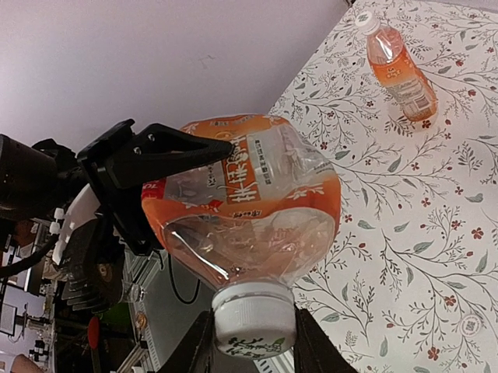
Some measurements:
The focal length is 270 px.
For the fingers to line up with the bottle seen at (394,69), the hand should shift 19.1 cm right.
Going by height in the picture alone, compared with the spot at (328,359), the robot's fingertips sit higher.
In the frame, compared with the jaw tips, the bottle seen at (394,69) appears higher.
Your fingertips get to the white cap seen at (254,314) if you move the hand 0.0 cm right, 1.7 cm up and 1.0 cm back.
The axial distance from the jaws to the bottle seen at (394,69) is 26.6 cm.
